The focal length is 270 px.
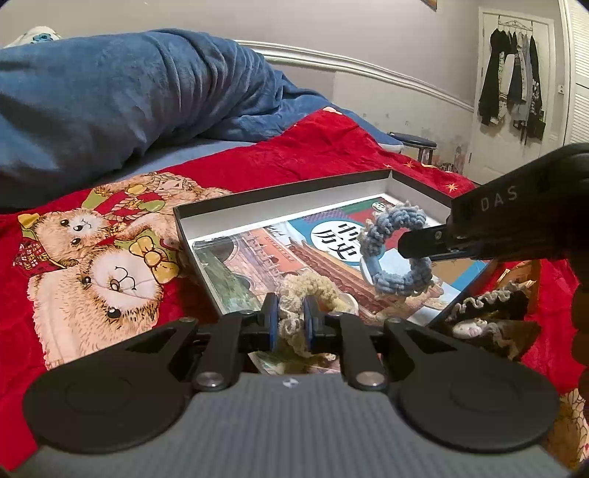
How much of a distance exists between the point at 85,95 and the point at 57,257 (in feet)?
0.885

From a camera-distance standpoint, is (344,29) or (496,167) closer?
(344,29)

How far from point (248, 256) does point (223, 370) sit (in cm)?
18.3

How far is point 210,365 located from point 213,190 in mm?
340

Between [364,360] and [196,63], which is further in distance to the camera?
[196,63]

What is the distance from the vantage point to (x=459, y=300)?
161 mm

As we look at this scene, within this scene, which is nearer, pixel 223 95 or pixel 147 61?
pixel 147 61

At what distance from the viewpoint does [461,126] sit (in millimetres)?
2251

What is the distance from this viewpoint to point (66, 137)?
0.297 metres

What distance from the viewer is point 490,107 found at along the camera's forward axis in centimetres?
205.6

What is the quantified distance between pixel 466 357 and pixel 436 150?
8.278ft

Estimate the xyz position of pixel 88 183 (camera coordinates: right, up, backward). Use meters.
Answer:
(-0.368, 0.092, -0.391)

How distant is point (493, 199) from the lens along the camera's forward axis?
91 mm

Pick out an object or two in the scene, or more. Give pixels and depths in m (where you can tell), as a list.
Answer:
- rumpled blue blanket [121, 92]: 0.347 m
- cream scrunchie [306, 293]

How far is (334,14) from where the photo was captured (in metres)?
1.068

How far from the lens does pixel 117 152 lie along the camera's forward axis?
1.354 feet

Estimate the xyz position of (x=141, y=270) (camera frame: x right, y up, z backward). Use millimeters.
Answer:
(-135, -33, -219)

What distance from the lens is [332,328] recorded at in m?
0.099
